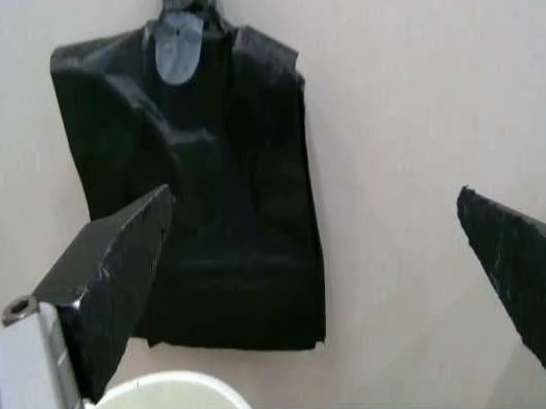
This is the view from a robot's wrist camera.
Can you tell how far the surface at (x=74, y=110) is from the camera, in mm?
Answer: 400 millimetres from the camera.
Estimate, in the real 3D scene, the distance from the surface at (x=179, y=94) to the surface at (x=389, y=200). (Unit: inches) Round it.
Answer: About 12 inches apart.
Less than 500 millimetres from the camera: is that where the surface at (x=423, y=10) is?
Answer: Yes.
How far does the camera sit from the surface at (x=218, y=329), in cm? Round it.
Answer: Approximately 48 centimetres.
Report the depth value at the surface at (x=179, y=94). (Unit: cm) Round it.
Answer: I'd estimate 40 centimetres.
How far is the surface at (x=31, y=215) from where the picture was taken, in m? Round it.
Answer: Approximately 0.55 metres.
